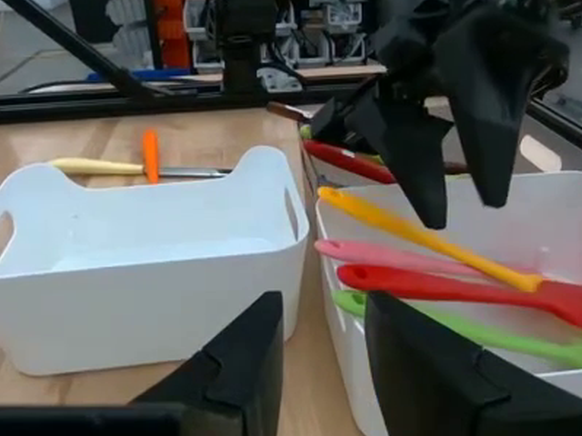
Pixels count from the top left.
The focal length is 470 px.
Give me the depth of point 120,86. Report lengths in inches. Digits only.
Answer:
25.5
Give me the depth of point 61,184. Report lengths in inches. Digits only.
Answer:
13.6
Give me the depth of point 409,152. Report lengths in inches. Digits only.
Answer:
9.9
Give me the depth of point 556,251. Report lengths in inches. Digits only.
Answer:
13.4
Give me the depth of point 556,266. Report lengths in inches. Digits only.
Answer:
13.4
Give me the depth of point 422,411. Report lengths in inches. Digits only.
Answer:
2.9
